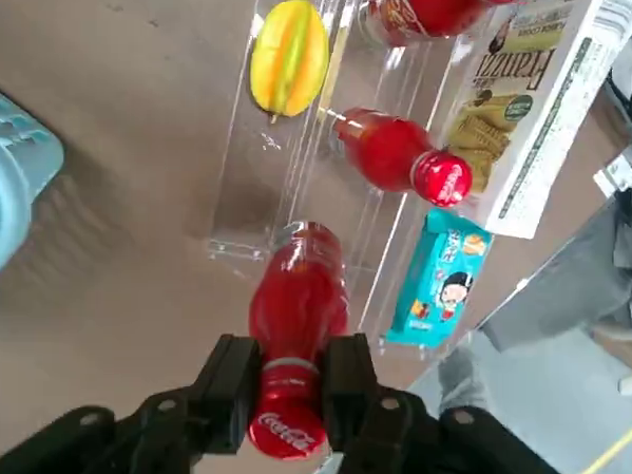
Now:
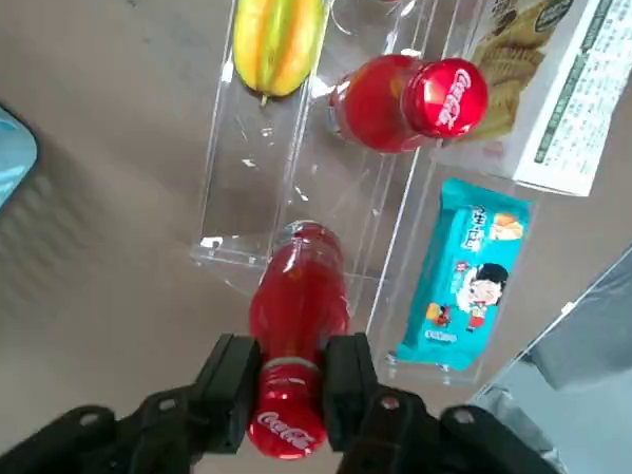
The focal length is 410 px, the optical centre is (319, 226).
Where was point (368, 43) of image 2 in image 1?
[364, 69]
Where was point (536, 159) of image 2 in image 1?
[500, 216]
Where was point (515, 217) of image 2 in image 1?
[480, 238]
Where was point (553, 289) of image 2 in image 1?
[504, 277]
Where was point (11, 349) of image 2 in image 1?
[36, 330]
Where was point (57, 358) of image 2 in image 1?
[79, 337]
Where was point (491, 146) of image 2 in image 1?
[469, 198]
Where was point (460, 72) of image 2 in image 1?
[455, 166]
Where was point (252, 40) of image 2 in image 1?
[269, 71]
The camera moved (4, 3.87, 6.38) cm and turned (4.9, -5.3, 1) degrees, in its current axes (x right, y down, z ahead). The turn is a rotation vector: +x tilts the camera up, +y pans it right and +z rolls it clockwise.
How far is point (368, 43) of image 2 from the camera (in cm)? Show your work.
Same point in image 1: (364, 69)
Lens distortion: small
With the camera's turn undone = (364, 69) rotated by (-4.9, 5.3, -1) degrees = (399, 105)
Shift in y = 105 − 43 = 62 px
Pixels from centre = 105 − 226 = -121 px
Depth = (focal length × move down − pixels from centre × move ahead) / shift = (410 × 3.87 − (-121) × 6.38) / 62 = (1586.7 − (-771.98)) / 62 = 2358.68 / 62 = 38.0 cm
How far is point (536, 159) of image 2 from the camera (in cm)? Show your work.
Same point in image 1: (500, 216)
Lens distortion: small
With the camera's turn undone = (500, 216) rotated by (-4.9, 5.3, -1) degrees = (548, 248)
Shift in y = 248 − 159 = 89 px
Pixels from centre = 248 − 226 = 22 px
Depth = (focal length × move down − pixels from centre × move ahead) / shift = (410 × 3.87 − 22 × 6.38) / 89 = (1586.7 − 140.36) / 89 = 1446.34 / 89 = 16.3 cm
